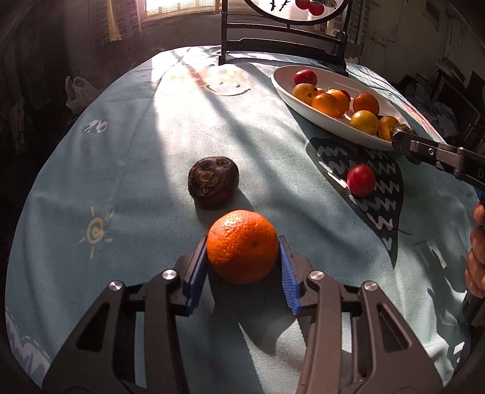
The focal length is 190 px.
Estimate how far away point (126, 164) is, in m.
0.167
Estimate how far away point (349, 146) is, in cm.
19.9
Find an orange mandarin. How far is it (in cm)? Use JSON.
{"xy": [242, 245], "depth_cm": 9.4}
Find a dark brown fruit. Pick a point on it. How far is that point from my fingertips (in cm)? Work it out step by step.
Where the fingertips would meet: at (242, 240), depth ≈ 13.1 cm
Dark brown fruit: at (212, 181), depth ≈ 13.8 cm
Ahead = object depth - fingertip depth = 13.8 - 13.1 = 0.7 cm
Right of the fingertips ≈ -2.2 cm
Down from the fingertips ≈ -4.3 cm
Distance = sqrt(ahead^2 + right^2 + down^2) = sqrt(0.7^2 + (-2.2)^2 + (-4.3)^2) = 4.9 cm
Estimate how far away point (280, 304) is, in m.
0.104
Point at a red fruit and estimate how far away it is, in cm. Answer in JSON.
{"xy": [360, 180], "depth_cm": 14.7}
